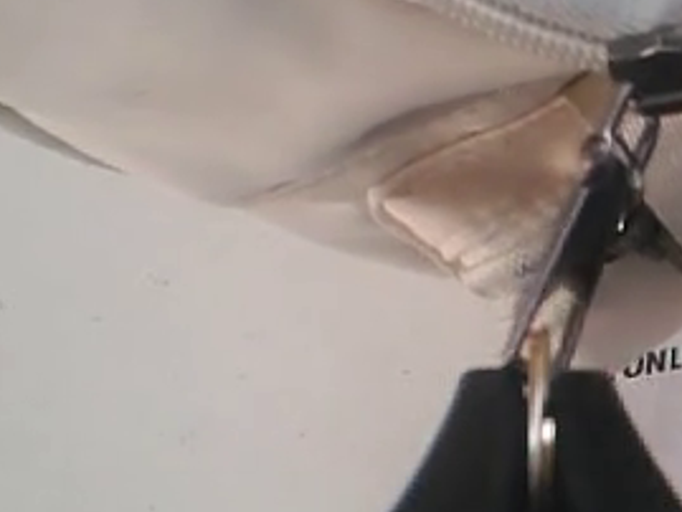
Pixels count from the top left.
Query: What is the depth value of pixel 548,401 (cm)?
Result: 10.8 cm
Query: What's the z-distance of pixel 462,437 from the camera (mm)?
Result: 102 mm
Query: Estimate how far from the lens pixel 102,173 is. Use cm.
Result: 36.0 cm
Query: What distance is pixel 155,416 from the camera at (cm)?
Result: 34.9 cm
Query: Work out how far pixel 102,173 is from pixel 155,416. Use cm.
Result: 6.9 cm
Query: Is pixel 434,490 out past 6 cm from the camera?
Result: yes
